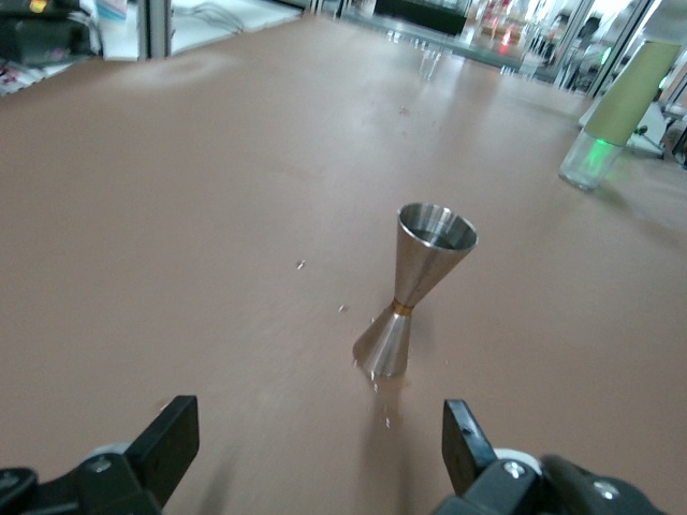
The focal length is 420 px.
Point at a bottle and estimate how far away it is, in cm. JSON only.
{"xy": [623, 113], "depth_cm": 65.5}
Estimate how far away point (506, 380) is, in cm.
32.1
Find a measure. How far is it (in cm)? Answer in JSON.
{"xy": [413, 295], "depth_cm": 27.3}
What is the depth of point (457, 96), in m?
1.077
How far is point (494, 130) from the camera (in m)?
0.891
